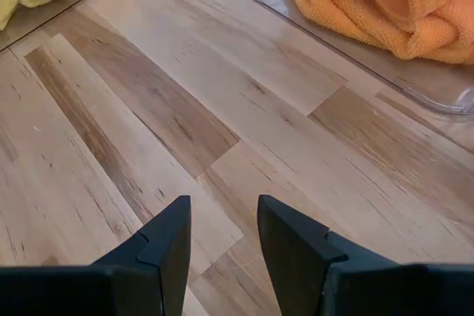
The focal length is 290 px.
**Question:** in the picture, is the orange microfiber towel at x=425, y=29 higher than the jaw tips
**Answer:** Yes

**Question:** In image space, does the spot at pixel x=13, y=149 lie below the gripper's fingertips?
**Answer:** No

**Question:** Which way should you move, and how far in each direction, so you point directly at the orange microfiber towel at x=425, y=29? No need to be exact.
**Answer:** Right: 130 mm, then up: 70 mm

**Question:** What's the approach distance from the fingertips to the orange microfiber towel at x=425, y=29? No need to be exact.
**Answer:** ~99 mm

